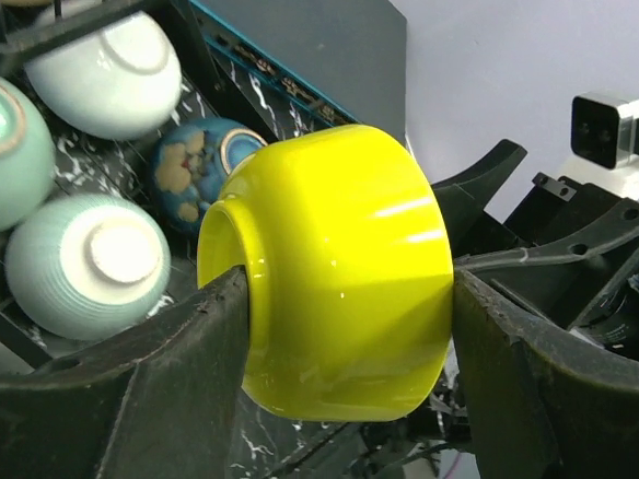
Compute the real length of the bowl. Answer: About 9.3 centimetres.
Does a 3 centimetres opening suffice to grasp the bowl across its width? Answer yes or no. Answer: No.
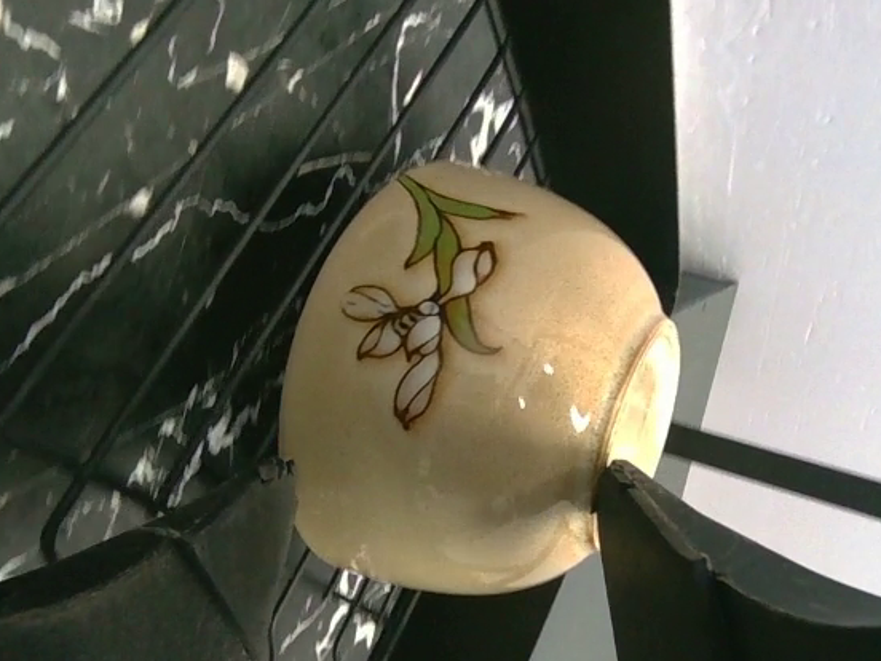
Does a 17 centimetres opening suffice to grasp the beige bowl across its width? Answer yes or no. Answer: Yes.
